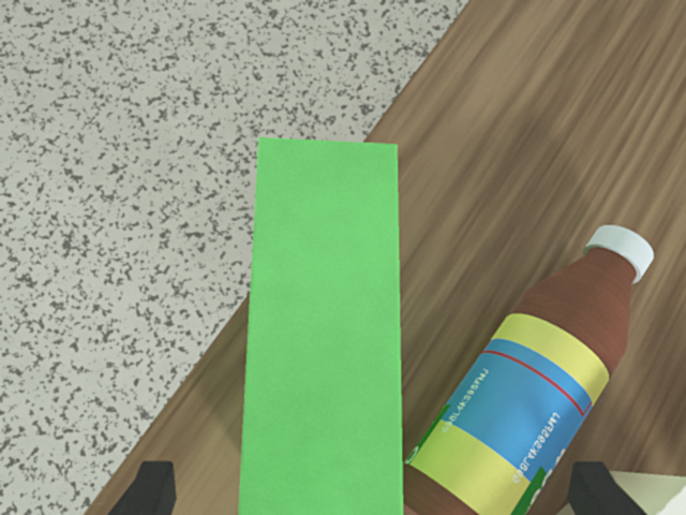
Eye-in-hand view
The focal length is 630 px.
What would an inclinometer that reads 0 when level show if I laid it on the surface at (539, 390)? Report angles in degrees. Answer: Approximately 6 degrees
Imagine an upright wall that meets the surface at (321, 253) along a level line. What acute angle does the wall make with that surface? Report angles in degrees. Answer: Approximately 90 degrees
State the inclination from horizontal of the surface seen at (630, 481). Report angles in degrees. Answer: Approximately 90 degrees
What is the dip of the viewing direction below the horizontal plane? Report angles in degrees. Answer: Approximately 73 degrees
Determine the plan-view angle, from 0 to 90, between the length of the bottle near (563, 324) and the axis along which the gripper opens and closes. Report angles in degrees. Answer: Approximately 52 degrees
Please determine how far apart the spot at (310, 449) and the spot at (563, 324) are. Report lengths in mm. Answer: Approximately 157 millimetres
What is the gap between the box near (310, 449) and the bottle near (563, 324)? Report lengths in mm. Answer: Approximately 14 millimetres
